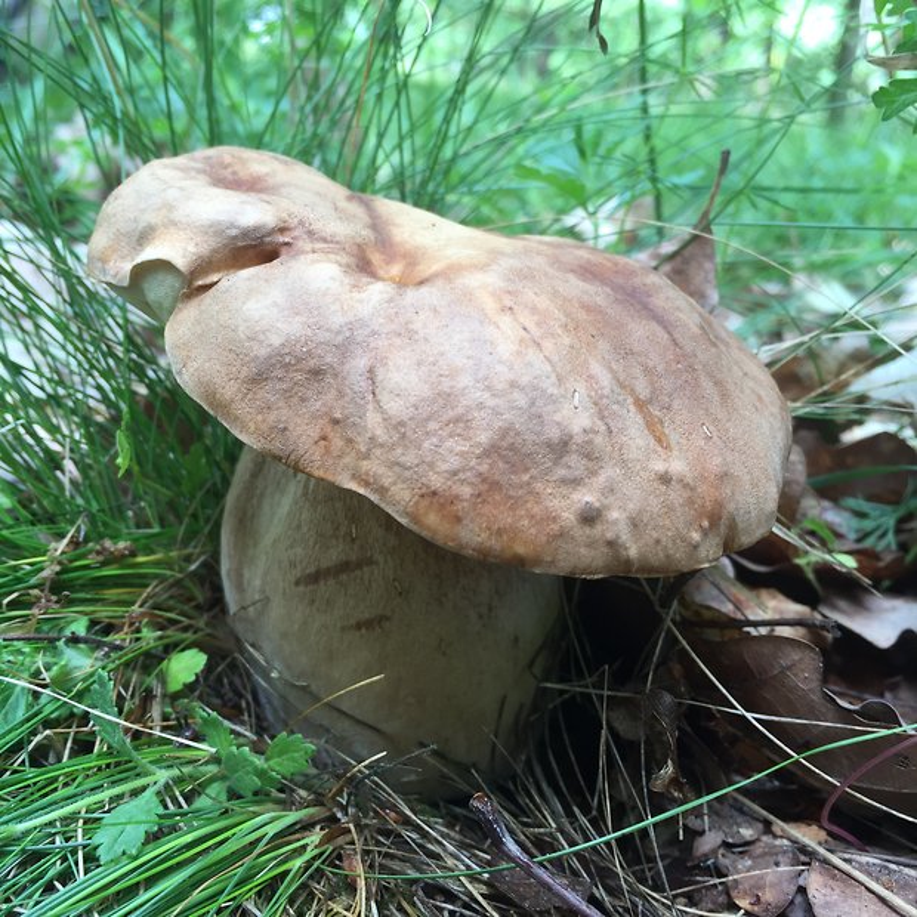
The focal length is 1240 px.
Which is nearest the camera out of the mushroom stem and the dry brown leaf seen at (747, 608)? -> The mushroom stem.
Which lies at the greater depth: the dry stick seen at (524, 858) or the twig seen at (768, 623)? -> The twig.
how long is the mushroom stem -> About 9.3 centimeters.
